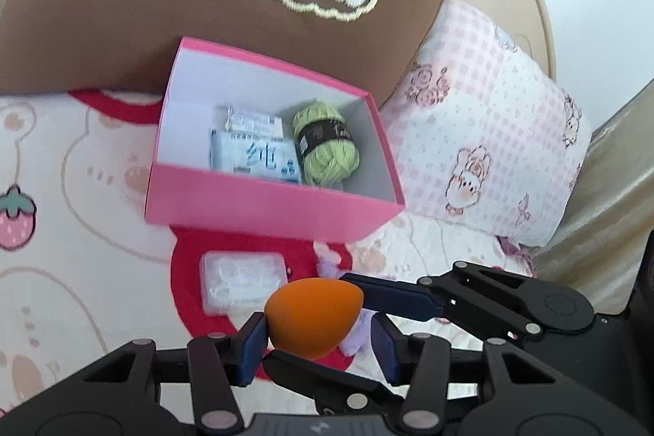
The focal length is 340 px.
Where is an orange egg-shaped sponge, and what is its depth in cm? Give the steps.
Location: (310, 314)
Edge pixels: (267, 300), (350, 328)
Size in pixels = sqrt((350 - 267)**2 + (328 - 300)**2) = 88 px
Actual size ~ 4.0 cm
Depth = focal length * actual size / size in pixels = 340 * 4.0 / 88 = 15.5 cm
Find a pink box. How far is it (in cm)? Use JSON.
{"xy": [213, 78], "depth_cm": 41.0}
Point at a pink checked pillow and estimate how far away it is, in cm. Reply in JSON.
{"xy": [489, 144], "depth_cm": 56.8}
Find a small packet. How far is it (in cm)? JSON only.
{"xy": [246, 121], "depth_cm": 45.1}
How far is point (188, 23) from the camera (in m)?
0.342
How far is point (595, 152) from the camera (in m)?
0.804
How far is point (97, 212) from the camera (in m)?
0.317
